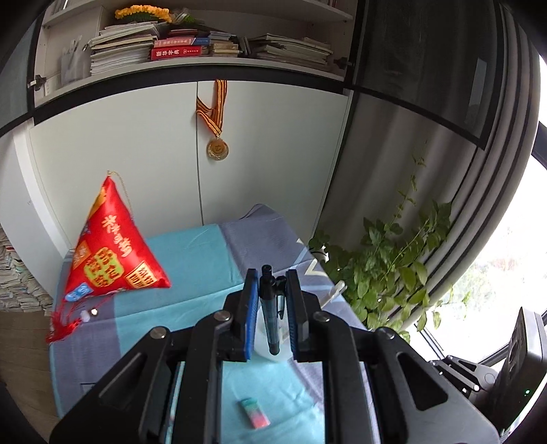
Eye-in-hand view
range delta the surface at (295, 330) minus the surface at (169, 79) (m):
-0.308
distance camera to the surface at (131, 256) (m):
0.270
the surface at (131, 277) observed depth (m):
0.270
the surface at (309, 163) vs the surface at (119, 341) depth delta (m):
0.531
